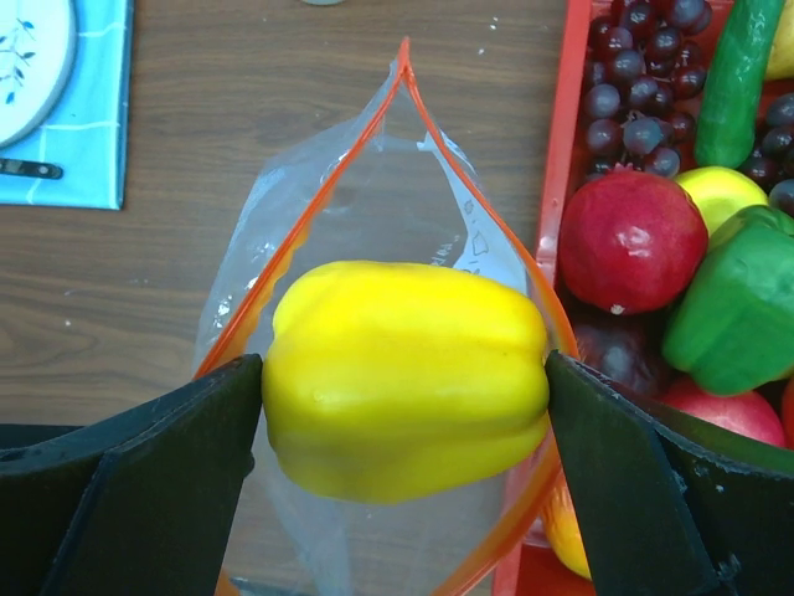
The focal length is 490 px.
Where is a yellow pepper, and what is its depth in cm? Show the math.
Position in the image: (406, 388)
Edges: (263, 382), (546, 382)
Span in the image = 546 − 263 = 283 px
Actual span ≈ 7.6 cm
Distance = focal length × actual span / span in the image = 490 × 7.6 / 283 = 13.2 cm
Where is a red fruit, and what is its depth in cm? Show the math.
Position in the image: (633, 232)
Edges: (633, 171), (633, 313)
Span in the image = 313 − 171 = 142 px
Actual span ≈ 7.3 cm
Distance = focal length × actual span / span in the image = 490 × 7.3 / 142 = 25.2 cm
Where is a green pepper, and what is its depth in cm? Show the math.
Position in the image: (728, 335)
Edges: (728, 220), (728, 394)
Span in the image = 394 − 220 = 174 px
Actual span ≈ 8.7 cm
Distance = focal length × actual span / span in the image = 490 × 8.7 / 174 = 24.5 cm
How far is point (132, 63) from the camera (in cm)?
41.6
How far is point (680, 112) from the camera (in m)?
0.305
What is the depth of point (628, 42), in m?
0.289
